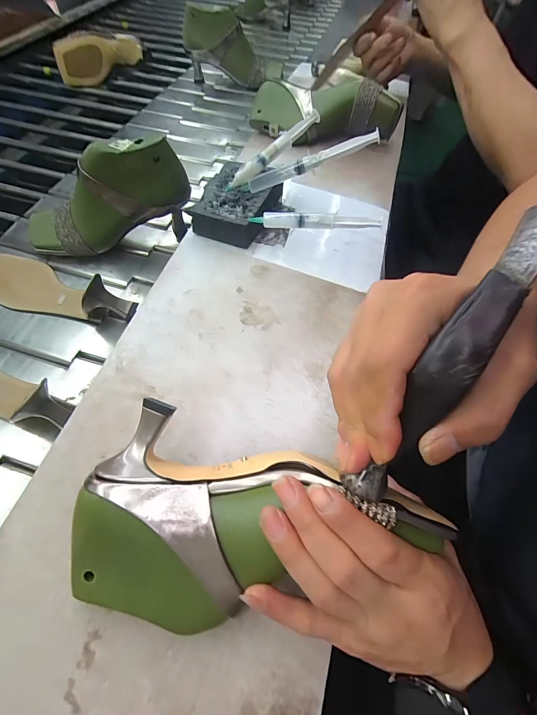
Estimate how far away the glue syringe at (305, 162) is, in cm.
38.0
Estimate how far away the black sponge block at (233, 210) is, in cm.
41.6
